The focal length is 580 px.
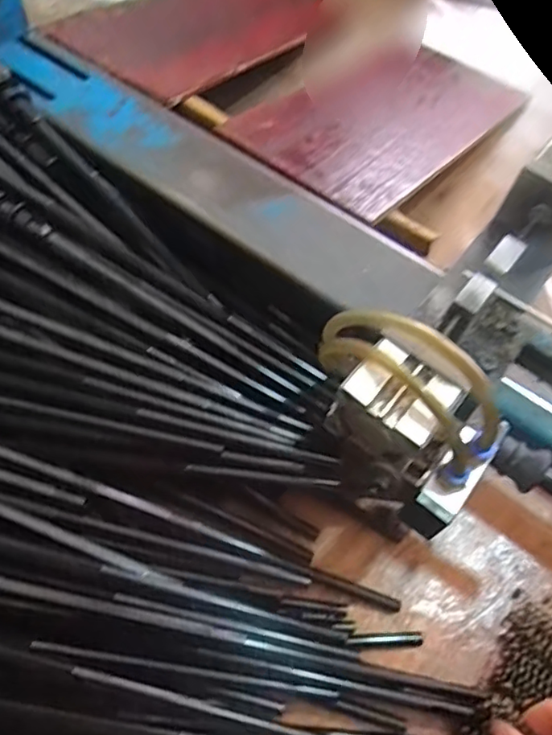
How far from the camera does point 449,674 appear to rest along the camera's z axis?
14.75 inches

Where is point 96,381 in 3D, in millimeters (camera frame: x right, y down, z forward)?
(-122, 10, 393)

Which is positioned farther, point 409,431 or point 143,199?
point 143,199

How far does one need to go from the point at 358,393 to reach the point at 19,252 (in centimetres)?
27.1

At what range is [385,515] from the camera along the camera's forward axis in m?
0.427

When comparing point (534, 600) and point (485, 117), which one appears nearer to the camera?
point (534, 600)

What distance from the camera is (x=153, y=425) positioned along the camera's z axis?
39.3 centimetres

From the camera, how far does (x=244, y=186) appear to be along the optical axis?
18.22 inches

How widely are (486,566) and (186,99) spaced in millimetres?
475

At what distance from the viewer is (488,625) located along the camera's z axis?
0.395m

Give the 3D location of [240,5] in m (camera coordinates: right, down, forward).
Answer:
(-0.042, -0.427, 0.684)

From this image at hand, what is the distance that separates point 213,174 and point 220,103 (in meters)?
0.233

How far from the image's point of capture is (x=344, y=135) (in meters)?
0.549

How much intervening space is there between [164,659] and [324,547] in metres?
0.129

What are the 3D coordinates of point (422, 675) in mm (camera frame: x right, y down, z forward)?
(94, 198, 373)

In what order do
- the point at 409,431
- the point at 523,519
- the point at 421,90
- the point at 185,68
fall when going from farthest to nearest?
the point at 421,90 → the point at 185,68 → the point at 523,519 → the point at 409,431

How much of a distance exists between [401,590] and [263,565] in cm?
9.9

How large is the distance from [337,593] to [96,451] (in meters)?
0.189

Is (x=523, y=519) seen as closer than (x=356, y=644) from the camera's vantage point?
No

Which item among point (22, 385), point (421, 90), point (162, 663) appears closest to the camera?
point (162, 663)

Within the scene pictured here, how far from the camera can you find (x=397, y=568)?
41.0 cm

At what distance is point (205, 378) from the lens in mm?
421

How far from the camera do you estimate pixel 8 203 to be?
0.422 m
